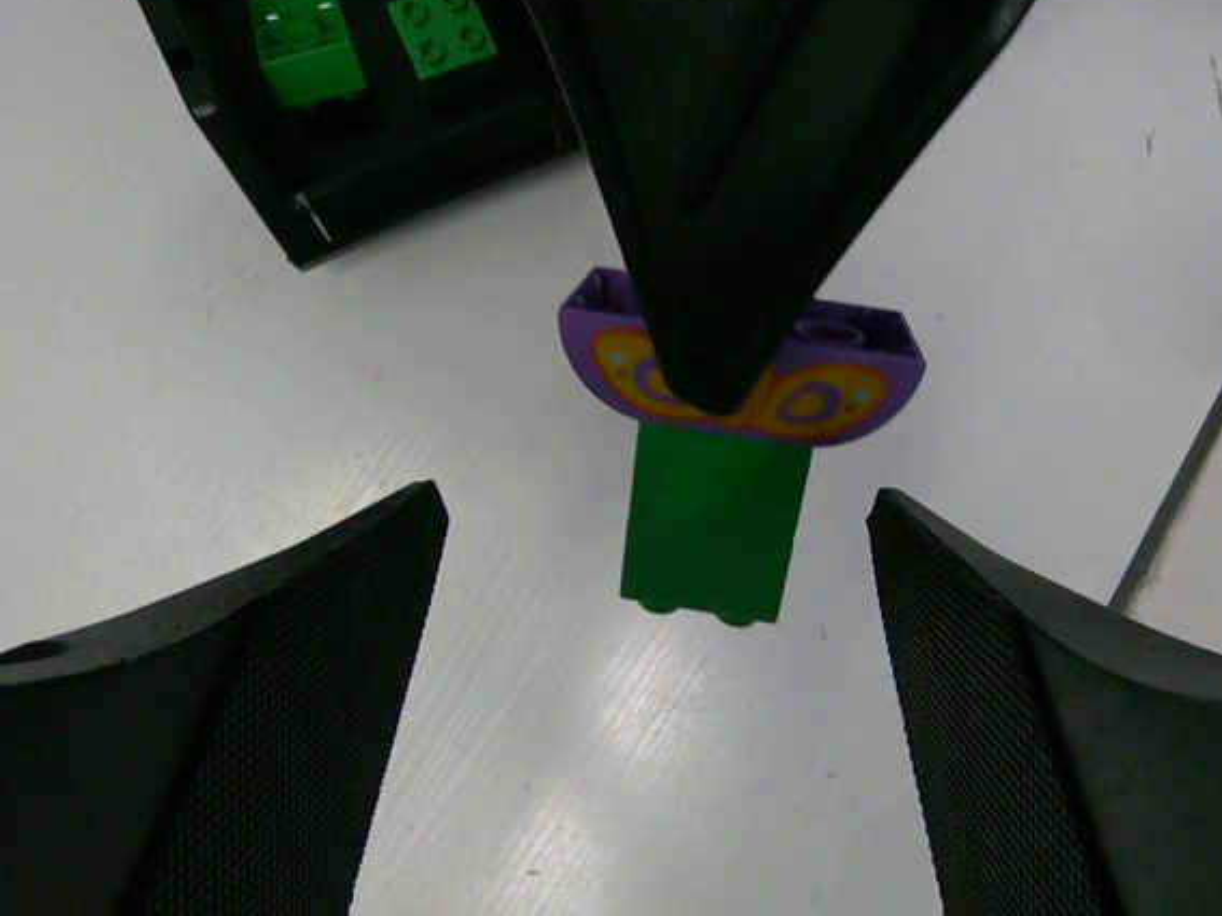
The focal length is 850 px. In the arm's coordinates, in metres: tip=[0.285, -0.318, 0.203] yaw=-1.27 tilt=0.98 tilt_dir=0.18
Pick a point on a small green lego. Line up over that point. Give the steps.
Small green lego: at (716, 496)
Going straight down, the gripper lands at: (646, 502)
Gap right in the image: about 0.012 m
Gap up in the image: about 0.002 m
Image right, in the arm's axes = (cos(yaw), sin(yaw)) = (cos(-1.27), sin(-1.27)) = (0.296, -0.955)
Image up, in the arm's axes = (-sin(yaw), cos(yaw)) = (0.955, 0.296)
Move = gap right * image right + gap up * image up = 0.012 * (0.296, -0.955) + 0.002 * (0.955, 0.296) = (0.005, -0.011) m
Target = tip + move = (0.285, -0.318) + (0.005, -0.011) = (0.290, -0.329) m
Length of the move = sqrt(0.005^2 + (-0.011)^2) = 0.012 m
Already lined up (within 0.02 m)? 0.012 < 0.02, so yes
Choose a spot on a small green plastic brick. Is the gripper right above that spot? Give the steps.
Small green plastic brick: at (309, 59)
Going straight down, the gripper lands at: (646, 502)
Gap right in the image: about -0.106 m
Gap up in the image: about 0.151 m
Image right, in the arm's axes = (cos(yaw), sin(yaw)) = (cos(-1.27), sin(-1.27)) = (0.296, -0.955)
Image up, in the arm's axes = (-sin(yaw), cos(yaw)) = (0.955, 0.296)
Move = gap right * image right + gap up * image up = -0.106 * (0.296, -0.955) + 0.151 * (0.955, 0.296) = (0.113, 0.146) m
Target = tip + move = (0.285, -0.318) + (0.113, 0.146) = (0.398, -0.172) m
Length of the move = sqrt(0.113^2 + 0.146^2) = 0.185 m
Lined up (within 0.02 m)? 0.185 >= 0.02, so no
